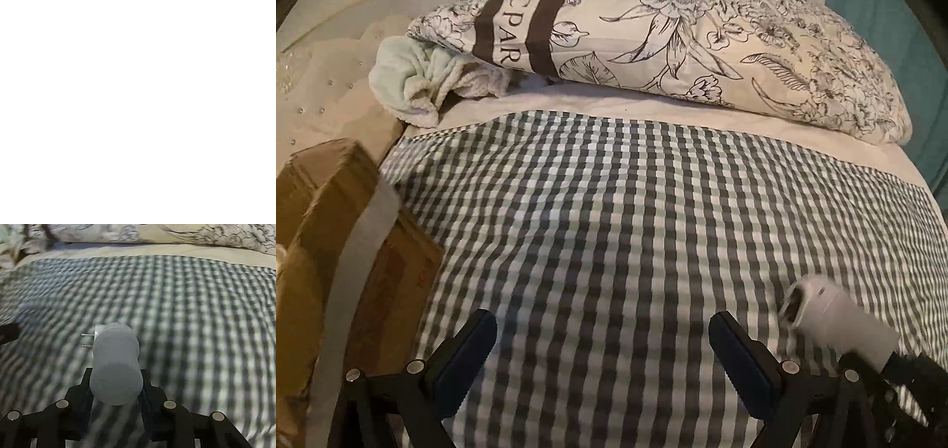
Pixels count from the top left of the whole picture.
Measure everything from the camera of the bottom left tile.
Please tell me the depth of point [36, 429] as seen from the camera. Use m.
0.056 m from the camera.
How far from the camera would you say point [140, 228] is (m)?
Maybe 0.323 m.
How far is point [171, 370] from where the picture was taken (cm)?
17.1 cm.
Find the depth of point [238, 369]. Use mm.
Close to 157 mm.
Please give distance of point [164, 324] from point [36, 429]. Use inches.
Somewhere around 7.2 in.
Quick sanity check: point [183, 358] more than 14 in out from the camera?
Nope
